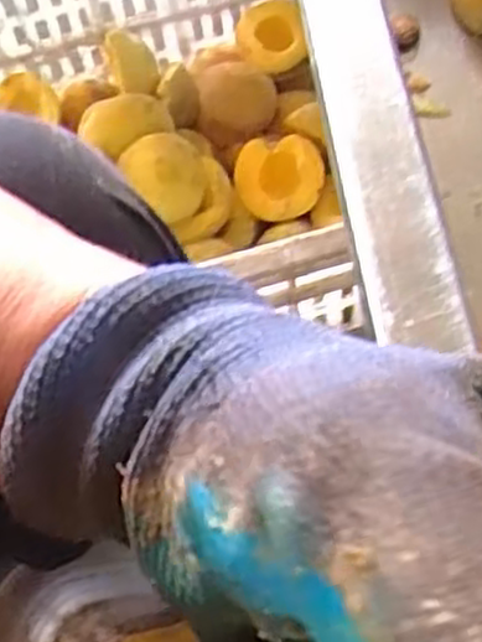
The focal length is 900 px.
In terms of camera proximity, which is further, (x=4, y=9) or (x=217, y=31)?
(x=217, y=31)

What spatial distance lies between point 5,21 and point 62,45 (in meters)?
0.05

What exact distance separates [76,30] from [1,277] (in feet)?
1.95

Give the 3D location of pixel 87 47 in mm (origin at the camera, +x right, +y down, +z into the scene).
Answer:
(-127, -225, 735)

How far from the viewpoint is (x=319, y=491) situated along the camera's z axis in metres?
0.10

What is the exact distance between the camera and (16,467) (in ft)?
0.57

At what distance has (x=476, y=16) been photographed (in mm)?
350

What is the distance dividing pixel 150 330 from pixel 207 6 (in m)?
0.64

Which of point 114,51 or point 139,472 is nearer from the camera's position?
point 139,472

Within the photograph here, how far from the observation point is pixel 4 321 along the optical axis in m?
0.17

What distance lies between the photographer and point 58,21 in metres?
0.71

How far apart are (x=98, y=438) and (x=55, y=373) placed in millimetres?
14

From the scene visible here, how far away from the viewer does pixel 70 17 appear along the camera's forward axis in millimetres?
708

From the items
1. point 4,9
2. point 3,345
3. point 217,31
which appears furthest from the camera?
point 217,31

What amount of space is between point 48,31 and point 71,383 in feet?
2.03

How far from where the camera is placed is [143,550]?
15.1 cm

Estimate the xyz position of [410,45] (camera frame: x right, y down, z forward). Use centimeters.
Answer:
(6.9, -11.3, 35.6)

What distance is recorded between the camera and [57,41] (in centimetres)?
72.3

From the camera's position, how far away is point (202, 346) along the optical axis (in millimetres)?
151

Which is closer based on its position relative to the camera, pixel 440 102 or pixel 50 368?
pixel 50 368

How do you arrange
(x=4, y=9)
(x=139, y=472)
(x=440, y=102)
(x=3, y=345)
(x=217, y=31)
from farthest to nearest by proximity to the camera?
(x=217, y=31) > (x=4, y=9) > (x=440, y=102) > (x=3, y=345) > (x=139, y=472)

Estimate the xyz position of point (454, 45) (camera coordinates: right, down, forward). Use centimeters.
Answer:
(8.8, -11.3, 35.7)

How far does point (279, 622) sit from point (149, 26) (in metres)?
0.69
